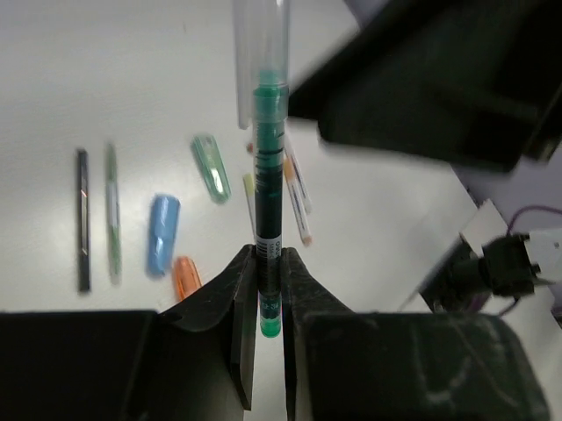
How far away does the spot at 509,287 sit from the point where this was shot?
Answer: 0.490m.
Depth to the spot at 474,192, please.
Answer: 0.799m.
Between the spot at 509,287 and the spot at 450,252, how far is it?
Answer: 0.143m.
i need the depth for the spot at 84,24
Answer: 0.397m.
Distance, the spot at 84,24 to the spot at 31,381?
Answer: 0.485m.
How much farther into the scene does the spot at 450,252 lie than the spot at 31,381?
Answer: 0.597m.
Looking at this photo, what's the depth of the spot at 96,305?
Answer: 0.301m.
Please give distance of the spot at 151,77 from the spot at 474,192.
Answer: 0.727m.
